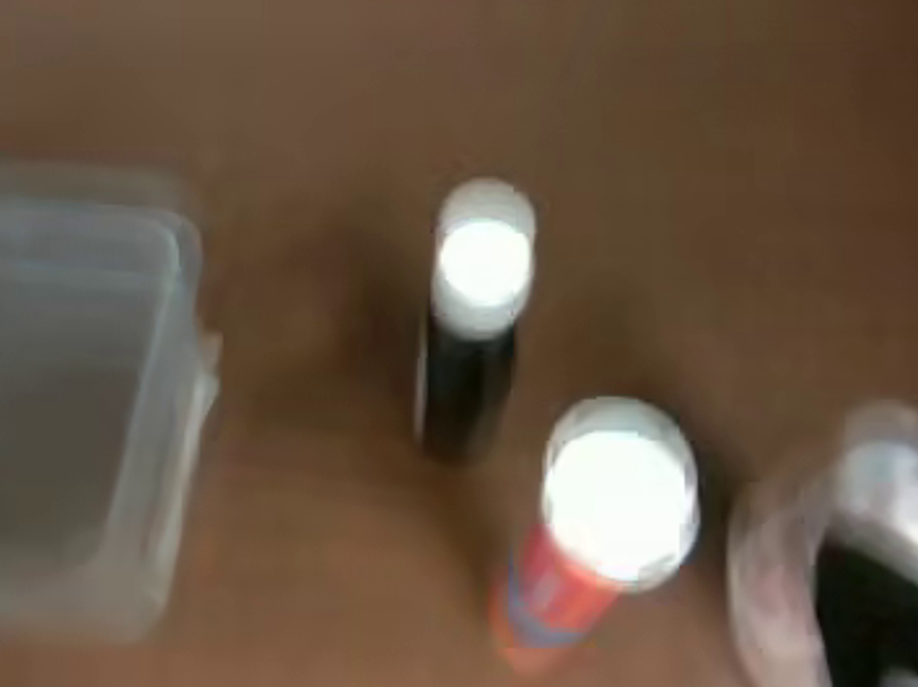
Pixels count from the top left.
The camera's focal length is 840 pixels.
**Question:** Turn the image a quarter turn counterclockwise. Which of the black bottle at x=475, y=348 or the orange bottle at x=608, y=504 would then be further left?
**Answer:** the black bottle

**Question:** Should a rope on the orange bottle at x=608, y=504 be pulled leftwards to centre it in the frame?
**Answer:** yes

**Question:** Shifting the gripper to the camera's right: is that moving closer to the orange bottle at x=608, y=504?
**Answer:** yes

